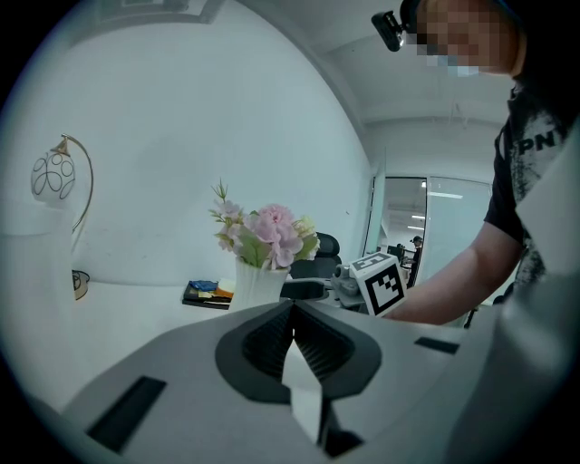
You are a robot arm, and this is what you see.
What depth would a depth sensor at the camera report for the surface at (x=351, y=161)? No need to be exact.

About 1340 mm.

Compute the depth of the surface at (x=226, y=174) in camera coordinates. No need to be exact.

About 481 mm.

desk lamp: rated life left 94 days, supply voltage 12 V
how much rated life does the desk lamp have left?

The desk lamp has 94 days of rated life left.

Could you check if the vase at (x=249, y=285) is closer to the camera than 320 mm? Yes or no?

Yes.

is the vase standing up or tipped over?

Standing upright

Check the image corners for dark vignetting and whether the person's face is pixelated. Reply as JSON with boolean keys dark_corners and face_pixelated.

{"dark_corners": true, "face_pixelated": true}

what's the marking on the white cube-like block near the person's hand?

It has black-and-white square fiducial-style markers printed on its faces.

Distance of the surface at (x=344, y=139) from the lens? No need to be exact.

About 1186 mm.

